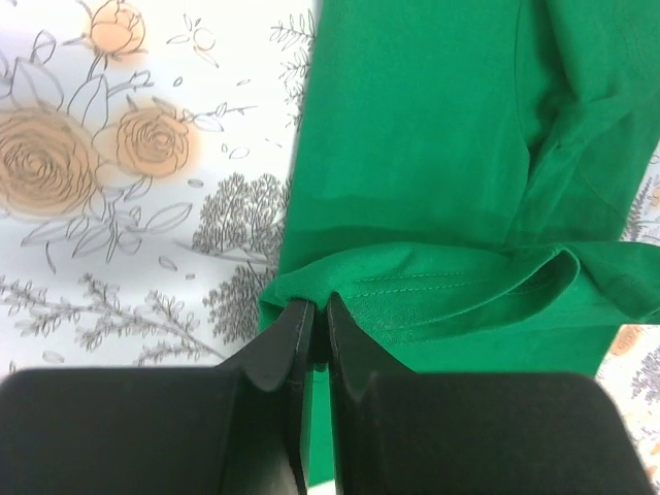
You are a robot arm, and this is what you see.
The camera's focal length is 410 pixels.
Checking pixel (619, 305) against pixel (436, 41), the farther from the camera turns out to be pixel (619, 305).
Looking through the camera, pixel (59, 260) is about 159 mm away.
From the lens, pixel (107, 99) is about 146 mm away.
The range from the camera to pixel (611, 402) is 33 mm.
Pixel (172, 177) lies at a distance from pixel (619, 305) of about 230 mm.
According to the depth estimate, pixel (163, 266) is 174 mm from the camera.
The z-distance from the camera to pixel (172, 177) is 163 mm.
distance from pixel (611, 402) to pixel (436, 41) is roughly 179 mm
